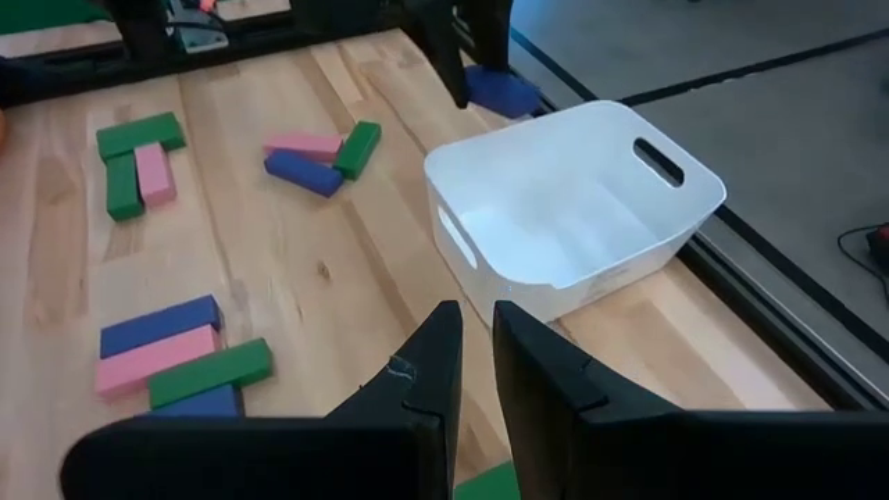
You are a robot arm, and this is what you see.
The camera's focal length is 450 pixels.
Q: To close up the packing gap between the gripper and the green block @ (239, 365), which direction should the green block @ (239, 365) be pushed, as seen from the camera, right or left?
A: right
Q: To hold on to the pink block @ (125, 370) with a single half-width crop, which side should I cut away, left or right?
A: right
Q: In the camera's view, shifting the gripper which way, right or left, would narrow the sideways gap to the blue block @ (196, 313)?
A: left
